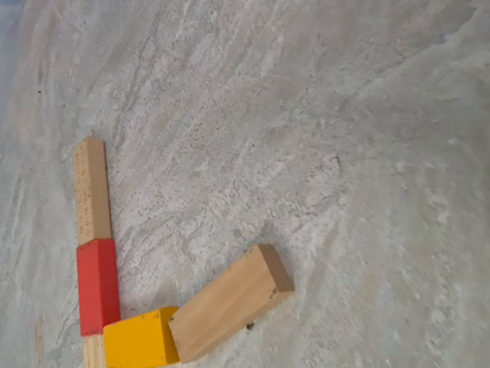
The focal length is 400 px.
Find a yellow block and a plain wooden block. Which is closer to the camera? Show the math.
Yellow block: pixel (139, 340), depth ≈ 23.7 cm
Plain wooden block: pixel (253, 285), depth ≈ 18.8 cm
Comparison: 18.8 < 23.7
Closer to the camera: plain wooden block
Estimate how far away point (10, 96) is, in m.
0.458
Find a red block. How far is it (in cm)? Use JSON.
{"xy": [96, 256], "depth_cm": 27.7}
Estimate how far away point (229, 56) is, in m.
0.234
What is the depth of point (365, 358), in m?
0.162
